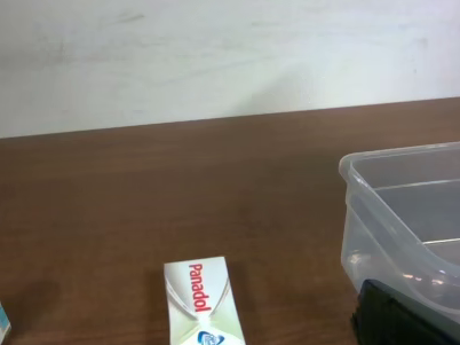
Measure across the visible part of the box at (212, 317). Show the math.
Actual size ≈ 4.6 cm
Edge pixels: (170, 320), (237, 316)
Size in pixels = √((237 − 170)² + (320 − 316)²) = 67 px
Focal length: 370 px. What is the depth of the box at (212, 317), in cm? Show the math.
Depth = focal length × actual size / size in pixels = 370 × 4.6 / 67 = 25.4 cm
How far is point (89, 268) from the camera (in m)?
0.34
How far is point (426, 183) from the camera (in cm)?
30.5
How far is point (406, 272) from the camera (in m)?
0.22
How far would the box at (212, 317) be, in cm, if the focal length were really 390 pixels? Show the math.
Depth = focal length × actual size / size in pixels = 390 × 4.6 / 67 = 26.8 cm
